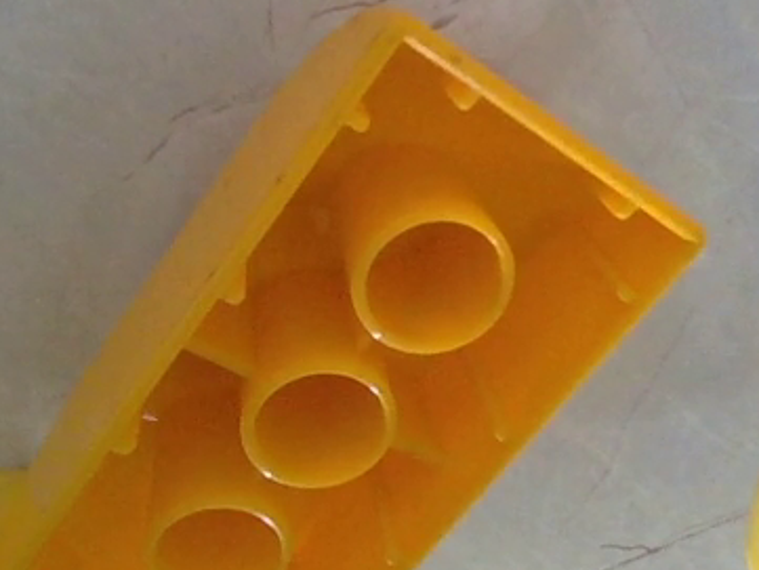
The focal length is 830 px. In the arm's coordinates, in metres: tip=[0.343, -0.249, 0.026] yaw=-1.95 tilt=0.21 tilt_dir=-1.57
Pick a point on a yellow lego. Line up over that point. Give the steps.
Yellow lego: at (411, 261)
Spot straight below the gripper: (398, 513)
Offset right in the image ~ 0.000 m
Offset up in the image ~ 0.033 m
Image right, in the arm's axes = (cos(yaw), sin(yaw)) = (cos(-1.95), sin(-1.95)) = (-0.370, -0.929)
Image up, in the arm's axes = (-sin(yaw), cos(yaw)) = (0.929, -0.370)
Move = offset right * image right + offset up * image up = 0.000 * (-0.370, -0.929) + 0.033 * (0.929, -0.370) = (0.031, -0.012) m
Goal = tip + move = (0.343, -0.249) + (0.031, -0.012) = (0.374, -0.261) m
Distance to move = sqrt(0.031**2 + (-0.012)**2) = 0.033 m
Lined up already (within 0.02 m)? 0.033 >= 0.02, so no
